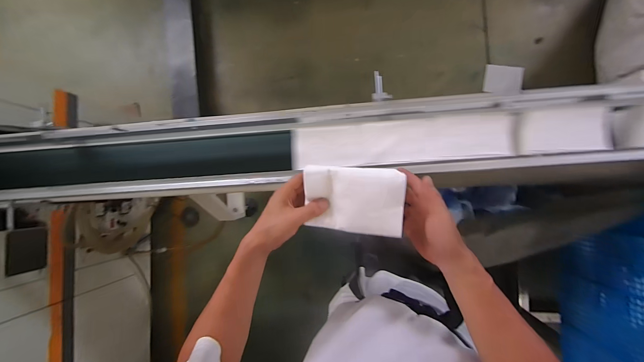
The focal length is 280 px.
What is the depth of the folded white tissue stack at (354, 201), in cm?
39.3
